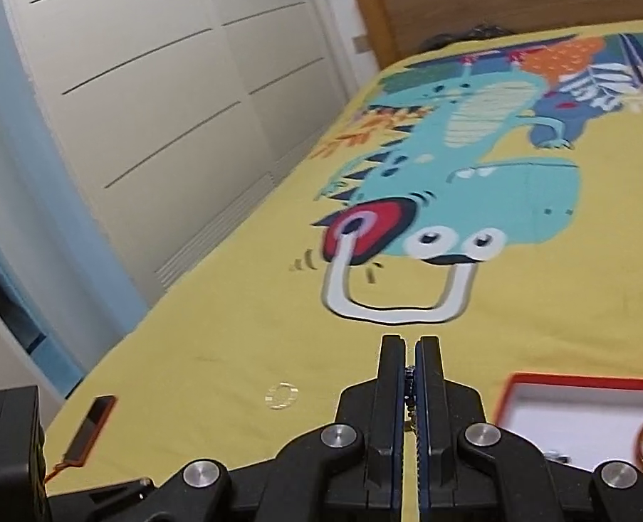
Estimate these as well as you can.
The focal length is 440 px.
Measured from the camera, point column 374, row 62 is 6 feet away.
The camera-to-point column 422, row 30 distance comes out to 5 feet.
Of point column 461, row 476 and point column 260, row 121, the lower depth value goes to point column 461, row 476.
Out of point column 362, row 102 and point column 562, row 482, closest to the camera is point column 562, row 482.
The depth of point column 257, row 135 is 5 feet.
